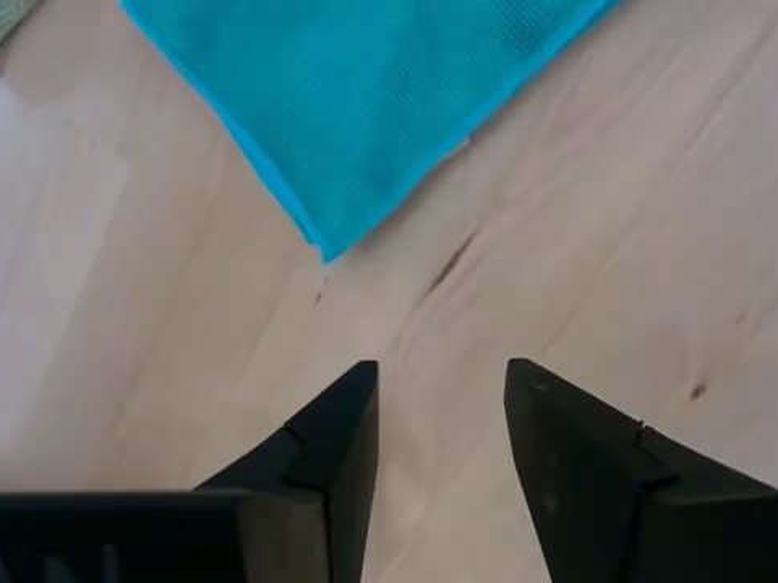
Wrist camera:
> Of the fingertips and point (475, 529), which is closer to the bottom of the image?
Point (475, 529).
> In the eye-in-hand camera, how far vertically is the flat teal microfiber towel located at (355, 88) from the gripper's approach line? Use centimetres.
Up: 6.2 cm.
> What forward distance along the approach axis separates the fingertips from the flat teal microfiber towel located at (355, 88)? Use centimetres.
9.8 cm.
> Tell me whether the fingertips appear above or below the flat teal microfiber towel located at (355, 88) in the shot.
Below.
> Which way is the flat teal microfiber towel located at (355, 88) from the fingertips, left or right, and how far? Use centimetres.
Left: 2.2 cm.
